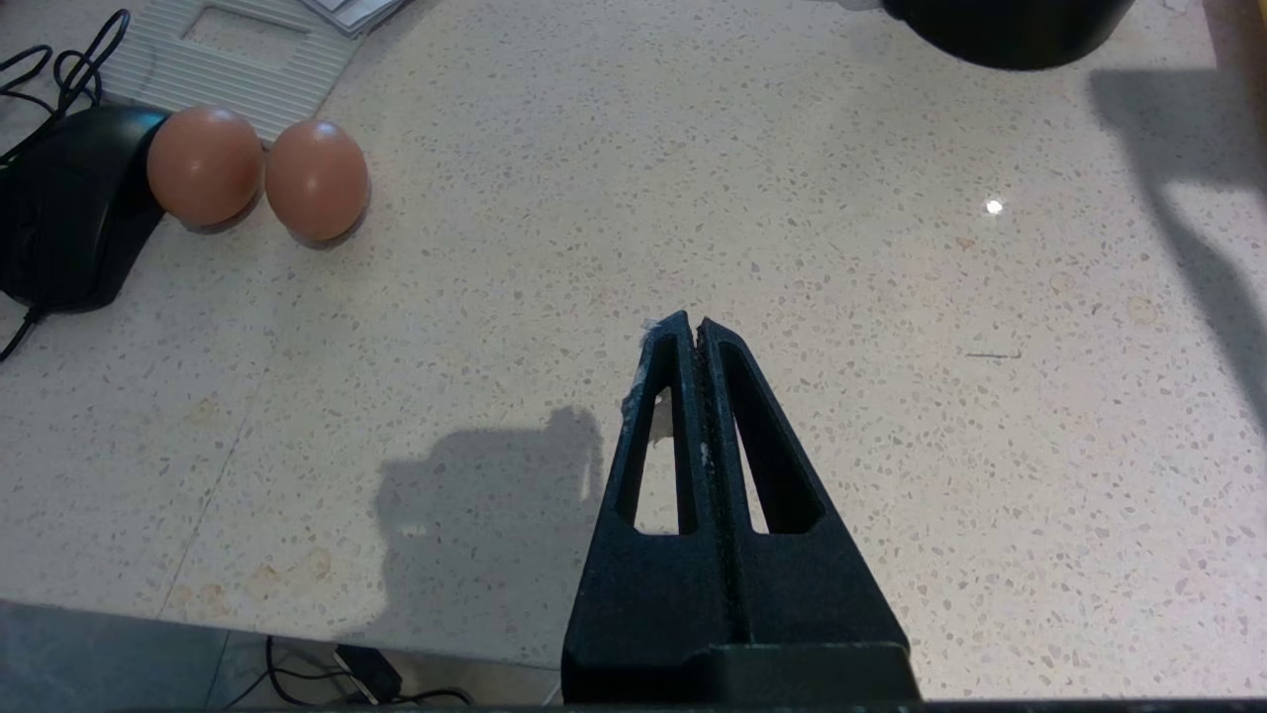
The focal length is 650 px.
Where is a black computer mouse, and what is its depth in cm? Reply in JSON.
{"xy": [81, 211], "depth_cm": 29.8}
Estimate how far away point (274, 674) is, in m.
1.015
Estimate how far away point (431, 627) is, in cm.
25.9
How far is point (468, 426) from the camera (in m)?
0.288
